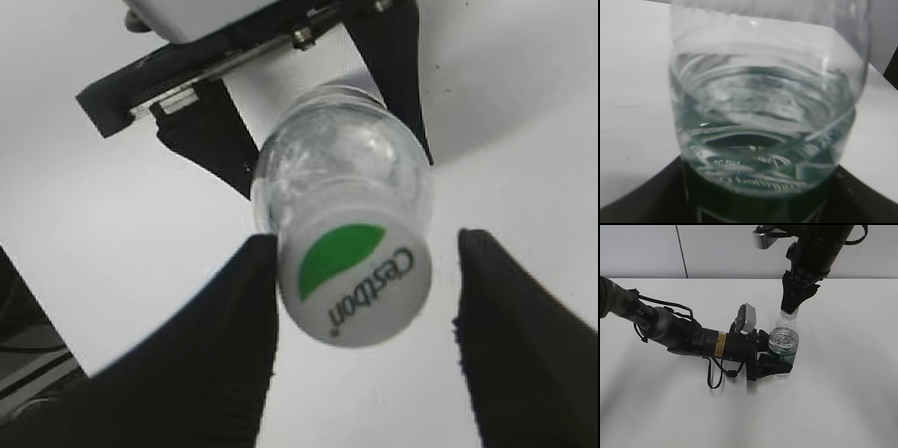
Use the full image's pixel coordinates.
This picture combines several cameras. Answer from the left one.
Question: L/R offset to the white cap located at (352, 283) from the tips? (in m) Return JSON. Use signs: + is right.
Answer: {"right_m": -0.004}

